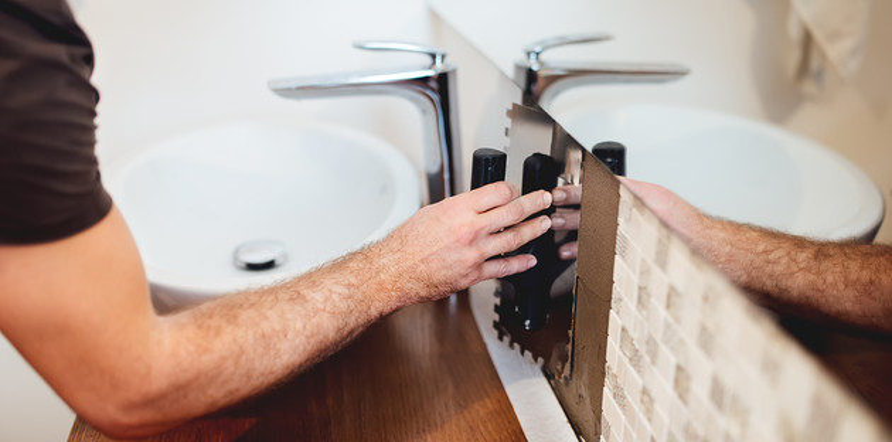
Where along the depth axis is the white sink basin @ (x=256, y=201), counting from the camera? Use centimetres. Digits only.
118.4
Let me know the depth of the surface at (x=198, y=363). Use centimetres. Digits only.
70.0
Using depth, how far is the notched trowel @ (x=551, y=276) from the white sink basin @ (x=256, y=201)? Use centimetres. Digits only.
59.2
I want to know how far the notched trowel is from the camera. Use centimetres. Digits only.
73.3
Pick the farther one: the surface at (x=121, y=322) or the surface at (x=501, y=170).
surface at (x=501, y=170)
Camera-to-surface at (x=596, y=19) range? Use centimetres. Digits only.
92.3
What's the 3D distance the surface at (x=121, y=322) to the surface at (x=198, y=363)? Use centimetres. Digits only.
7.6
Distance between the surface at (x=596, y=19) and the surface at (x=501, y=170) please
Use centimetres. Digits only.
26.3
